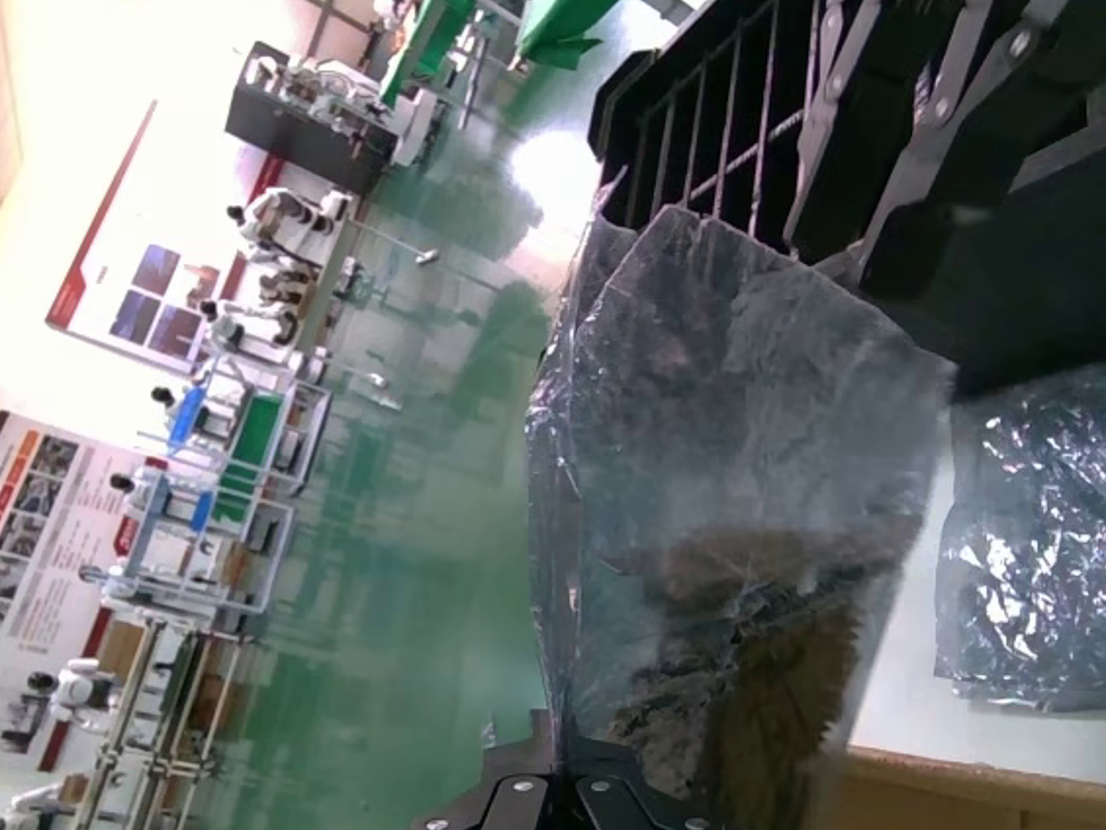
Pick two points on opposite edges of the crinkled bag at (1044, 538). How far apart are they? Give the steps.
Actual span ≈ 16.5 cm
Edge pixels: (1044, 378), (1044, 711)
Apparent span = 711 − 378 = 333 px
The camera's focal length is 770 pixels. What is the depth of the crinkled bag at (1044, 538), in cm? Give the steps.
Depth = focal length × actual span / apparent span = 770 × 16.5 / 333 = 38.2 cm
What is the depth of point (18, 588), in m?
6.329
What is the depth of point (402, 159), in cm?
632.3
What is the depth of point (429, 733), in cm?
284.8
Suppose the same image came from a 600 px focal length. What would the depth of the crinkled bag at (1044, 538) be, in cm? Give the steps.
Depth = focal length × actual span / apparent span = 600 × 16.5 / 333 = 29.7 cm
